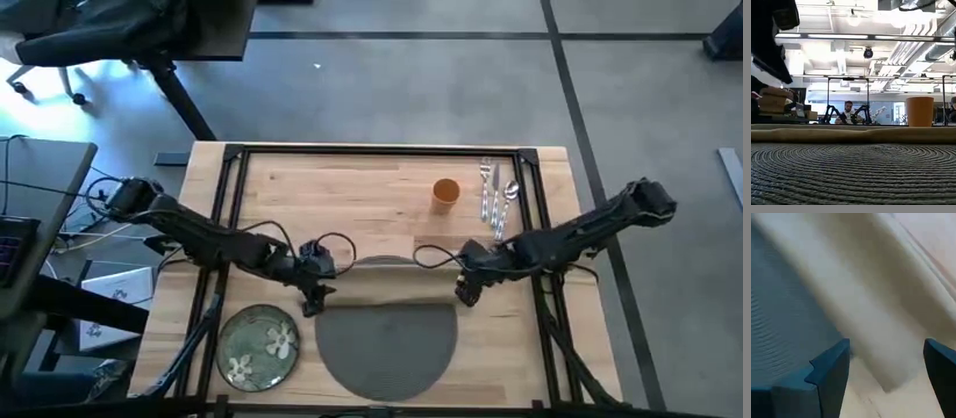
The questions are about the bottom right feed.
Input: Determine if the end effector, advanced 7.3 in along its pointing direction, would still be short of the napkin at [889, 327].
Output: no
